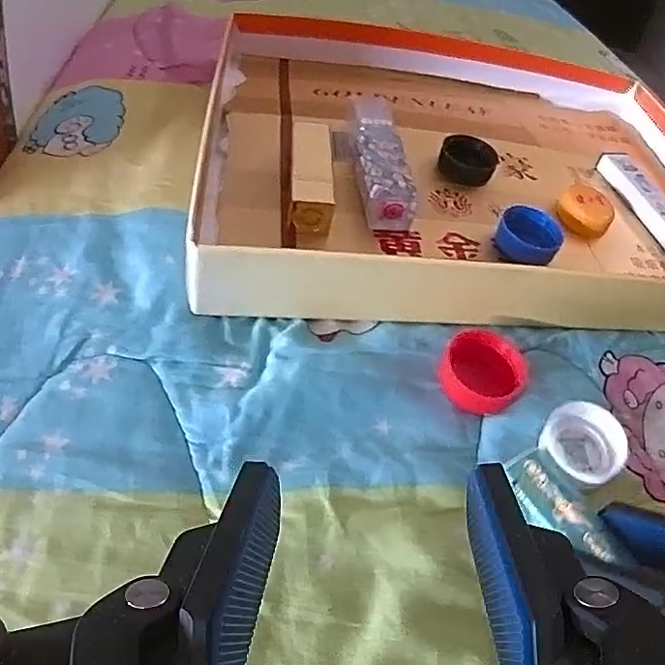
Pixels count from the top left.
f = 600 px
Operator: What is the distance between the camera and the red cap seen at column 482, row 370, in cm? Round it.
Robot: 22 cm.
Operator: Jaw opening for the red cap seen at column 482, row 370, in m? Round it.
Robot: 0.03 m.
